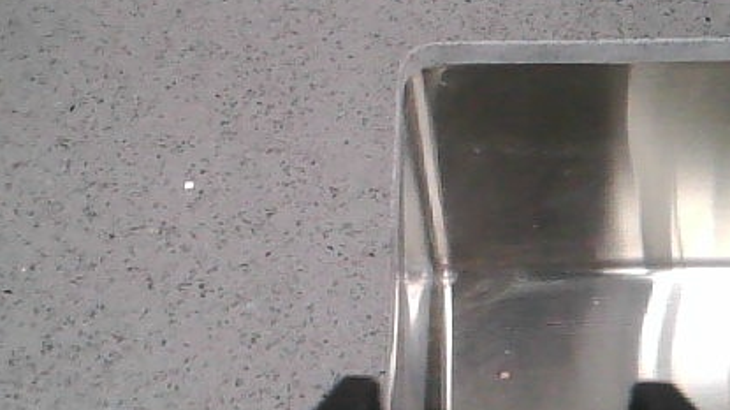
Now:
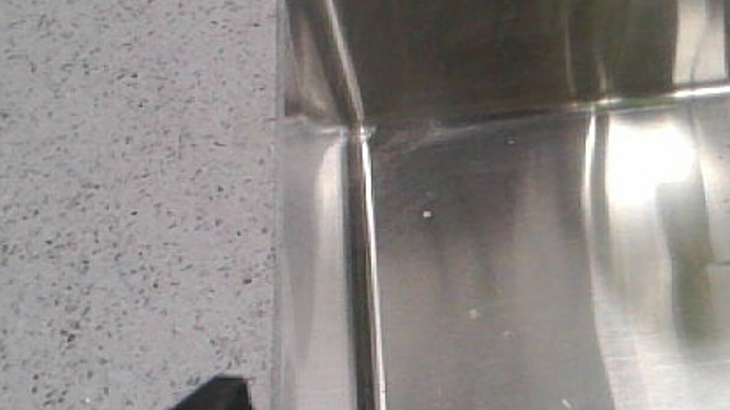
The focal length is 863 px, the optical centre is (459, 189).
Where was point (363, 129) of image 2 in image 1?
[447, 273]
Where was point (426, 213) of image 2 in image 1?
[502, 373]
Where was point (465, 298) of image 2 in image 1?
out of view
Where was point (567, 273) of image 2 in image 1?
out of view
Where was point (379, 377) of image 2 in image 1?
out of view
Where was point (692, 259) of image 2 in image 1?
out of view
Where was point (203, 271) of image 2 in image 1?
out of view
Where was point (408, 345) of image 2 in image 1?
out of view
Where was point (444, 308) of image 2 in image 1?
out of view
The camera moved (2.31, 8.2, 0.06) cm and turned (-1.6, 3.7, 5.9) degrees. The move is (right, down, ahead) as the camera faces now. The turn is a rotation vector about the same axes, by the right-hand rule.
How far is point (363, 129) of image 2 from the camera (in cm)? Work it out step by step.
Match in image 1: (447, 273)
Lens distortion: small
With the camera's turn undone = (447, 273) rotated by (1.6, -3.7, -5.9) degrees = (399, 253)
Disparity in y = 253 - 129 = 124 px
Pixels from centre = 253 - 189 = 64 px
Depth = (focal length * move down - pixels from centre * move ahead) / disparity = (863 * 8.2 - 64 * 0.06) / 124 = (7076.6 - 3.84) / 124 = 7072.76 / 124 = 57.0 cm
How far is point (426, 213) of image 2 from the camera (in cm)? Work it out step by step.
Match in image 1: (502, 373)
Lens distortion: small
With the camera's turn undone = (502, 373) rotated by (1.6, -3.7, -5.9) degrees = (464, 345)
Disparity in y = 345 - 213 = 132 px
Pixels from centre = 345 - 189 = 156 px
Depth = (focal length * move down - pixels from centre * move ahead) / disparity = (863 * 8.2 - 156 * 0.06) / 132 = (7076.6 - 9.36) / 132 = 7067.24 / 132 = 53.5 cm
